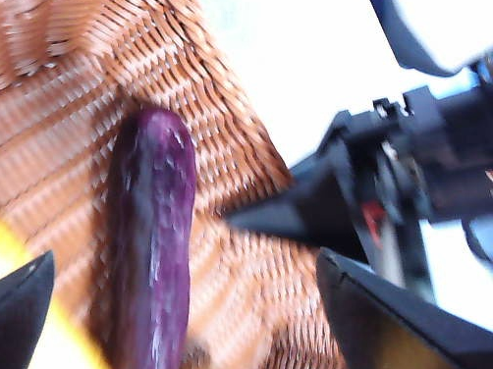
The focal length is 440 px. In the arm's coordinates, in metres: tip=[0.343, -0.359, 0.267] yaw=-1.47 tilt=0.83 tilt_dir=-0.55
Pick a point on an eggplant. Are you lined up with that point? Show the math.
Eggplant: pixel (154, 254)
Where the gripper would land if lowered vertically: (57, 281)
Offset right in the picture ~ 0.035 m
Offset up in the picture ~ 0.012 m
Picture right, in the arm's axes = (cos(yaw), sin(yaw)) = (cos(-1.47), sin(-1.47)) = (0.101, -0.995)
Picture up, in the arm's axes = (-sin(yaw), cos(yaw)) = (0.995, 0.101)
Move = offset right * picture right + offset up * picture up = 0.035 * (0.101, -0.995) + 0.012 * (0.995, 0.101) = (0.015, -0.034) m
Goal = tip + move = (0.343, -0.359) + (0.015, -0.034) = (0.358, -0.393) m
Length of the move = sqrt(0.015**2 + (-0.034)**2) = 0.037 m
Lined up (within 0.02 m)? 0.037 >= 0.02, so no
